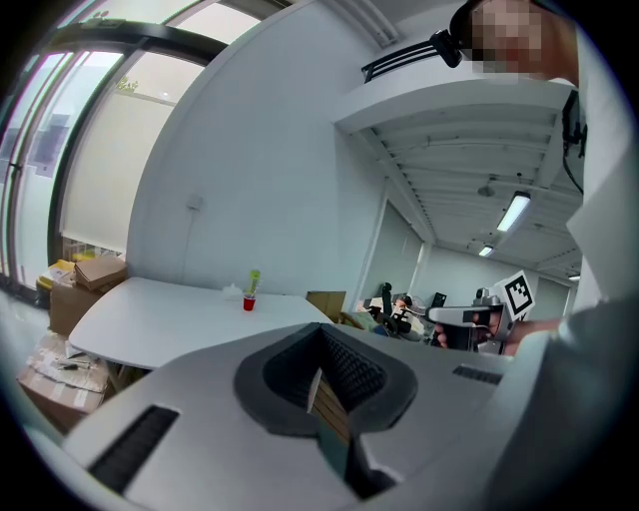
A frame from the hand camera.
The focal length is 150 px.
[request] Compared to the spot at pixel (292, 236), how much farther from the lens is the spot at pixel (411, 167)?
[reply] approximately 0.62 m
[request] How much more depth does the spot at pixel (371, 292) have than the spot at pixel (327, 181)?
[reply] approximately 1.50 m
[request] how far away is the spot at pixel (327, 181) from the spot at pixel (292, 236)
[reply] approximately 0.63 m
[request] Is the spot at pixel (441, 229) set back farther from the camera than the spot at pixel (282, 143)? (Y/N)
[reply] Y
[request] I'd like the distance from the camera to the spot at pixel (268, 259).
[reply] approximately 1.12 m
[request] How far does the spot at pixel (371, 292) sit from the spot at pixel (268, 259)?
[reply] approximately 2.33 m
